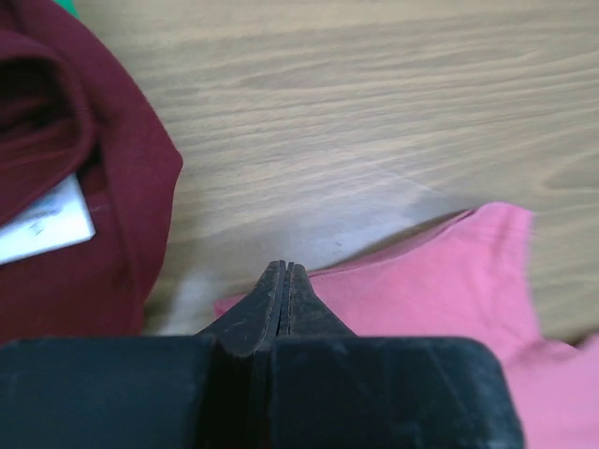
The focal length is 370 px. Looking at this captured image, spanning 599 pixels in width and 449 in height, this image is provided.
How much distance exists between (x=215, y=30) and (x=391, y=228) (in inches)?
6.23

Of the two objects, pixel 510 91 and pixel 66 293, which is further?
pixel 510 91

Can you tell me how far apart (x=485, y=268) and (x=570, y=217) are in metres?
0.079

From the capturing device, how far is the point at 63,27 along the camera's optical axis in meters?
0.118

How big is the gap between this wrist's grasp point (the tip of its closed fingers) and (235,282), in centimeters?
6.2

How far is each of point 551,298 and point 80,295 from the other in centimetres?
27.1

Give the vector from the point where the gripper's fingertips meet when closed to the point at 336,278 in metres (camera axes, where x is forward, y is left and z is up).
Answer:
(0.061, -0.026, -0.012)

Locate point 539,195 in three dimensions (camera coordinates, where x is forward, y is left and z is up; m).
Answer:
(0.249, -0.163, 0.024)

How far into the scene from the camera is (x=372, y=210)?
0.223 m

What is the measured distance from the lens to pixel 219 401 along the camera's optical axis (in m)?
0.046

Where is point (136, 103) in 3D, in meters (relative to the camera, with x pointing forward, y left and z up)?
(0.124, 0.057, 0.043)

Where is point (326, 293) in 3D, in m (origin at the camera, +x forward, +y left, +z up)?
(0.210, -0.014, -0.036)

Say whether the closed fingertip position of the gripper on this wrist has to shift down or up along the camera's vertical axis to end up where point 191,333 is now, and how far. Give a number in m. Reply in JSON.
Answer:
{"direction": "down", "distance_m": 0.039}

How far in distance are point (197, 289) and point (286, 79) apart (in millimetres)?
134

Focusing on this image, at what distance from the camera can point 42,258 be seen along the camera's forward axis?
0.388 feet

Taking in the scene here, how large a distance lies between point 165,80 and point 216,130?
0.040 m

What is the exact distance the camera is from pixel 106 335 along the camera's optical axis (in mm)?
148

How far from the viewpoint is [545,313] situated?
23.9cm

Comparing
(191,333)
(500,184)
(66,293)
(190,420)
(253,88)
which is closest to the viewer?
(190,420)

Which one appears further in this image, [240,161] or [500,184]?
[500,184]

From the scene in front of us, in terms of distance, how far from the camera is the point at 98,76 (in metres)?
0.116

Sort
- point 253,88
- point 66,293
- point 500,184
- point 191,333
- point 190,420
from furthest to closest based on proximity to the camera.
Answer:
point 500,184 → point 253,88 → point 191,333 → point 66,293 → point 190,420

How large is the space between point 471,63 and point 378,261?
15.5cm

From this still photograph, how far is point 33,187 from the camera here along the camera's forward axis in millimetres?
112

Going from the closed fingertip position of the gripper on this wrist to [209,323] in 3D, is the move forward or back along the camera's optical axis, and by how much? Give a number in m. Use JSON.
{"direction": "forward", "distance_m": 0.047}

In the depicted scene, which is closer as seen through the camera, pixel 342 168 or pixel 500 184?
pixel 342 168

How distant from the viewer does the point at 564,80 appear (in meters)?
0.264
